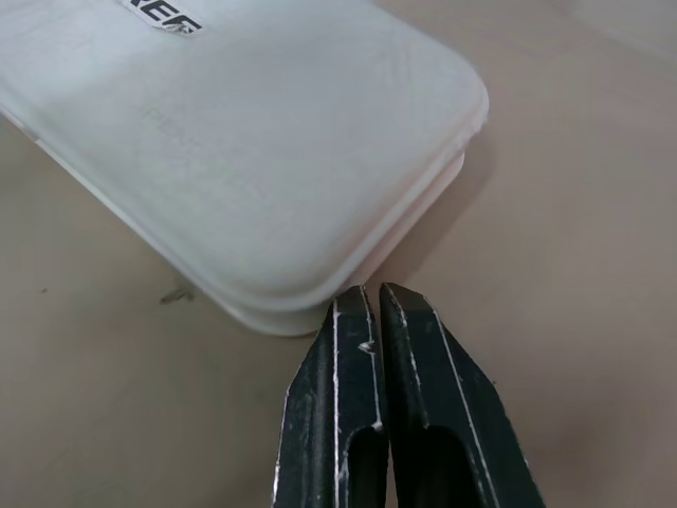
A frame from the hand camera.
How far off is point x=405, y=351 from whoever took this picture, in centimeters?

7 centimeters

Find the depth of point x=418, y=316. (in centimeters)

7 centimeters

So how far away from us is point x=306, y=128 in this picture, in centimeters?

10 centimeters

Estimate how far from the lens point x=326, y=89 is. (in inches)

4 inches

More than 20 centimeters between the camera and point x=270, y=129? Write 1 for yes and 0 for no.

0

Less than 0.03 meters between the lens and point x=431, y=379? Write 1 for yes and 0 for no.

0

